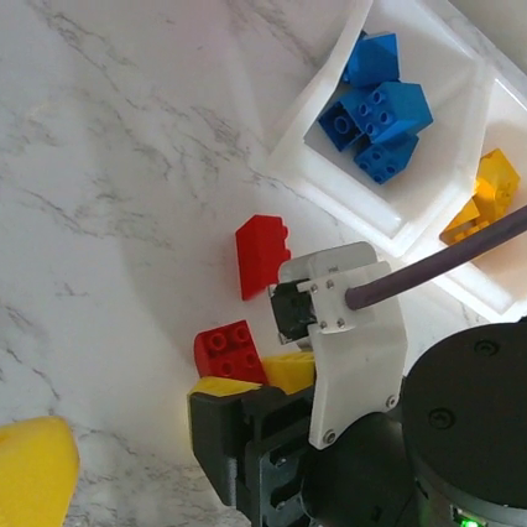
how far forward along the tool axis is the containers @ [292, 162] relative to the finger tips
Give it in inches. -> 9.8
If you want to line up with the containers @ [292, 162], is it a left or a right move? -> left
